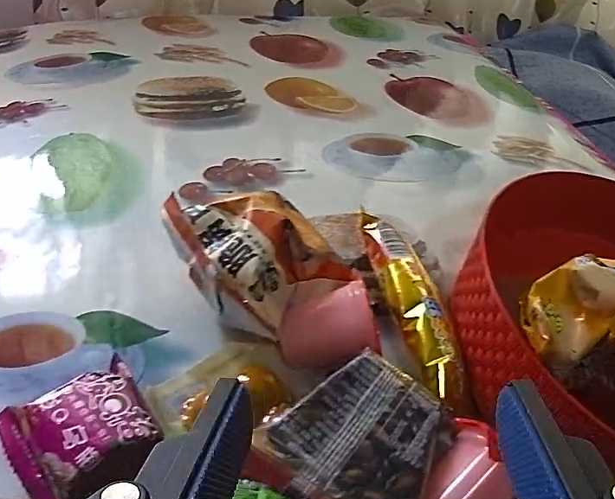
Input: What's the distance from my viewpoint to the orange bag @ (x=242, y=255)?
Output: 21.8 cm
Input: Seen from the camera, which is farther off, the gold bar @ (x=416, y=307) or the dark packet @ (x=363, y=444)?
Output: The gold bar
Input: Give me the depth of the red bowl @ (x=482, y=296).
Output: 22.6 cm
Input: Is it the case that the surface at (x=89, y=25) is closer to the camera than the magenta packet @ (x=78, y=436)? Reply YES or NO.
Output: NO
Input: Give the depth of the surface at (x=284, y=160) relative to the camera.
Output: 36.4 cm
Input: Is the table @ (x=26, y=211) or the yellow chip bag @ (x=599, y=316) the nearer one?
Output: The yellow chip bag
